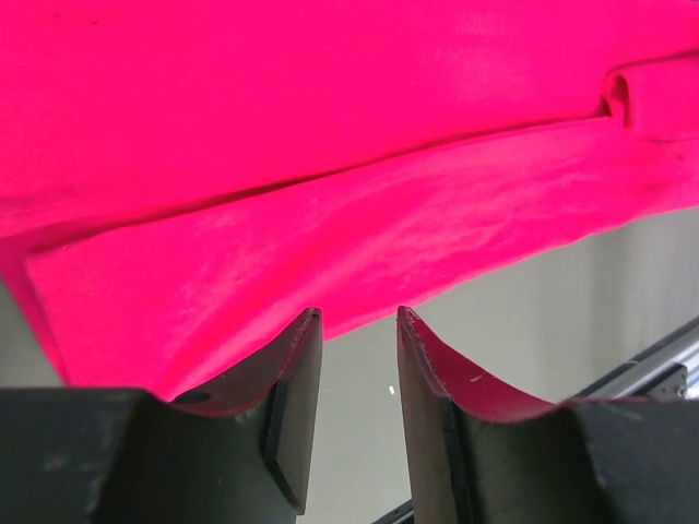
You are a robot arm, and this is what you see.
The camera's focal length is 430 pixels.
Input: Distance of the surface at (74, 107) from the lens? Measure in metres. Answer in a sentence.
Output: From the lens, the surface at (74, 107) is about 0.195 metres away.
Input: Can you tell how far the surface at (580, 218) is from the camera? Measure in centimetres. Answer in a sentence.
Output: The camera is separated from the surface at (580, 218) by 36.5 centimetres.
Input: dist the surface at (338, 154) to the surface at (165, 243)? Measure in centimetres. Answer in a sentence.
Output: The direct distance between the surface at (338, 154) and the surface at (165, 243) works out to 11.0 centimetres.
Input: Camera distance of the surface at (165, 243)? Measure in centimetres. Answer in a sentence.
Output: The camera is separated from the surface at (165, 243) by 22.4 centimetres.
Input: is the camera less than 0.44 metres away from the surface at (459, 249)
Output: Yes
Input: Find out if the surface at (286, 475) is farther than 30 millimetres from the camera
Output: Yes
